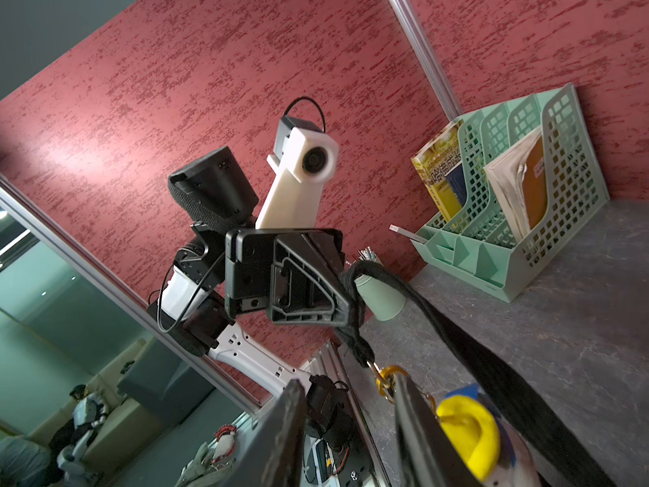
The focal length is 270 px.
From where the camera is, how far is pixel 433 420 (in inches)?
2.79

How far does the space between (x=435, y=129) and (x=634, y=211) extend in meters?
0.503

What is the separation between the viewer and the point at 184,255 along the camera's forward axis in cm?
32.7

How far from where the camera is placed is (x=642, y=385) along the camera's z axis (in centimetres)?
33.0

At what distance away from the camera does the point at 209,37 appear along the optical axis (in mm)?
668

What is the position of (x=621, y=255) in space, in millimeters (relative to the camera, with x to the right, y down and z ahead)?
(546, 20, 457)

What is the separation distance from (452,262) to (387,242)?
226 mm

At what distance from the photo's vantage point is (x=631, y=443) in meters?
0.304

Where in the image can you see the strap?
[478,358]

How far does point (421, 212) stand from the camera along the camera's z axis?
865mm

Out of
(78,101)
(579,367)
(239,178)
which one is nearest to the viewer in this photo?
(239,178)

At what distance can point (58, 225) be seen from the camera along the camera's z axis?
0.694 meters

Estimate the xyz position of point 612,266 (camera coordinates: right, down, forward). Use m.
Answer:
(0.525, 0.039, 0.455)

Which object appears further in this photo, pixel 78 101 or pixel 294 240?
pixel 78 101

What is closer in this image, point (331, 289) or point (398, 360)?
point (331, 289)

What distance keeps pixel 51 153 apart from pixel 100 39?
26.2 centimetres

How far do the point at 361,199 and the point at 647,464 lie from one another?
0.692 m

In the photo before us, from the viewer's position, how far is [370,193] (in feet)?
2.693
